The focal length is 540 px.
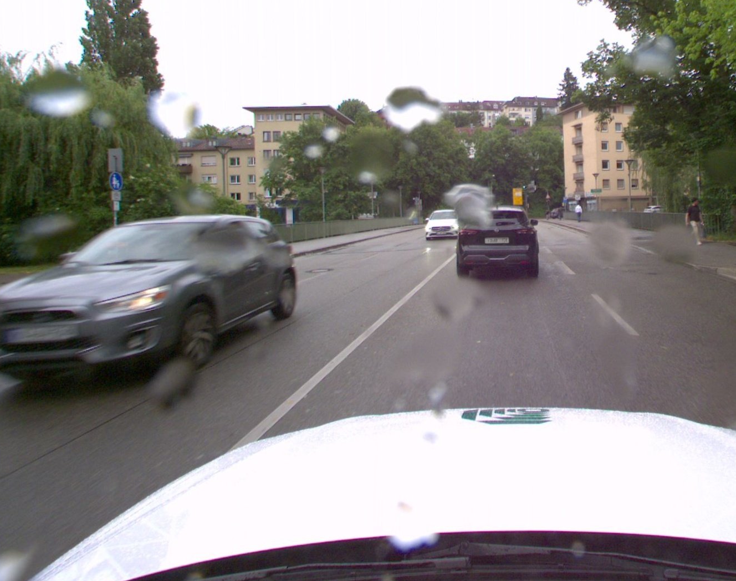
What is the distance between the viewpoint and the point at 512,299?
8805mm

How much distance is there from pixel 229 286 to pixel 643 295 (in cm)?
637

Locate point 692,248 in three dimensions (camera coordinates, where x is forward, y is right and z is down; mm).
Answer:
(15634, 10512, -1171)

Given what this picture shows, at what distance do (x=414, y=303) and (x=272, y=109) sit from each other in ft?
261

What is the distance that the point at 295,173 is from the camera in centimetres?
7611

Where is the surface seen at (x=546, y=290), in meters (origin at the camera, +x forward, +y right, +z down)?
(9.59, 3.32, 0.04)

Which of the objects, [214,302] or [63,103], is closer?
[214,302]

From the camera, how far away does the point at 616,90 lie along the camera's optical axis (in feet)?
67.2

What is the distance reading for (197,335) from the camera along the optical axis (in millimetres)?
6287

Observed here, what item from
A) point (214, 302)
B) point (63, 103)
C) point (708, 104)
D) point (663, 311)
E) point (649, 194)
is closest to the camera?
point (214, 302)

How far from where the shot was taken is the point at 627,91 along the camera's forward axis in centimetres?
2034

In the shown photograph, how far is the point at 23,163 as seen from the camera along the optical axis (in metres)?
21.8

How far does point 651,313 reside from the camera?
7052 mm

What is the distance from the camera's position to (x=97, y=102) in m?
23.5

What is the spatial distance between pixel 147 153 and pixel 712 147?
22.7m

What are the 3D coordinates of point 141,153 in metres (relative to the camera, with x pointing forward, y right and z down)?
(22.86, -8.37, -5.38)

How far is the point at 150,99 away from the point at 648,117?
22.7 m

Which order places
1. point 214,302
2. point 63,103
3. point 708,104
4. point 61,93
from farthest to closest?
point 61,93
point 63,103
point 708,104
point 214,302

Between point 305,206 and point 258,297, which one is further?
point 305,206

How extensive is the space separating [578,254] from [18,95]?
21109 millimetres

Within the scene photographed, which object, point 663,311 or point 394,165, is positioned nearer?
point 663,311

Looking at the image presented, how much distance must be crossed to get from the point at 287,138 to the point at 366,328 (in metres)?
69.4

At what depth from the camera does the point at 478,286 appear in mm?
10531
